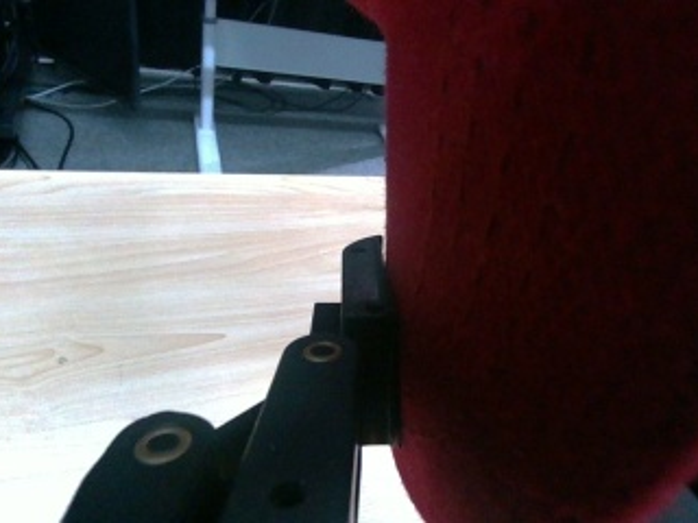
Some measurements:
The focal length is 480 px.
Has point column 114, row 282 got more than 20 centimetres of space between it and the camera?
Yes
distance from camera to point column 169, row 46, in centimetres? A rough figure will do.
173 centimetres
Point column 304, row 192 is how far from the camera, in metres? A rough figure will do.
0.45 metres
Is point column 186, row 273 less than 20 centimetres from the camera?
No
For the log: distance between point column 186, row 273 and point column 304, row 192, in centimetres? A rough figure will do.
15 centimetres
